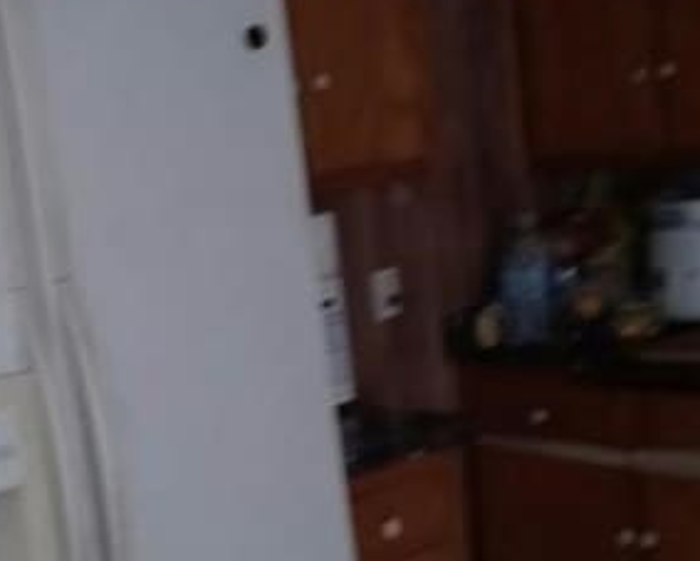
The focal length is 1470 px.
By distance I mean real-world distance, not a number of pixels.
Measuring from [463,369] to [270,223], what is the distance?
1.26m

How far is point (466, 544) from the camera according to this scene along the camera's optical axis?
2803 mm

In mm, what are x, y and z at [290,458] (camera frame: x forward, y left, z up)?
(2362, 96, -288)

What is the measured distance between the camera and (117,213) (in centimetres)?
213

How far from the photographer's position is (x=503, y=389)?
3.42 m

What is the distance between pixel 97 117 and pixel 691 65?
1696 mm

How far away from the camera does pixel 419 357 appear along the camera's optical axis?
3.48 m

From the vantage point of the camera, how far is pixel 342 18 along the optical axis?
2.87 meters

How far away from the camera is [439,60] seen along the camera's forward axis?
3.53 meters

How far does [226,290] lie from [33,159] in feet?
1.28

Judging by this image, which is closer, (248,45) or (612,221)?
(248,45)

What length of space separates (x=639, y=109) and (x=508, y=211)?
0.43 meters

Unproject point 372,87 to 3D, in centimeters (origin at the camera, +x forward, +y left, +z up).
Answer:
(292, -4, 38)

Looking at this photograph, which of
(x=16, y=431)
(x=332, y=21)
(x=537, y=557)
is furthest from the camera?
(x=537, y=557)

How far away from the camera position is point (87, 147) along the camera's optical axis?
6.87 ft

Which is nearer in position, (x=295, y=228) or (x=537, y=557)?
(x=295, y=228)

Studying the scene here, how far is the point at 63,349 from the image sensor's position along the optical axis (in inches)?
80.8

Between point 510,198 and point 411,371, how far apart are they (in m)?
0.55

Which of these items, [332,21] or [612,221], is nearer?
[332,21]

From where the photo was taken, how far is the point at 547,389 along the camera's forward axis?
333cm

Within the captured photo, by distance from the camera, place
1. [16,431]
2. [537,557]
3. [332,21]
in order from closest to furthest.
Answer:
[16,431] < [332,21] < [537,557]

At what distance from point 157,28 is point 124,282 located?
0.39 meters

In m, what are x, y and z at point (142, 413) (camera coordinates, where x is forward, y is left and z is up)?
(2.16, 0.31, -0.20)
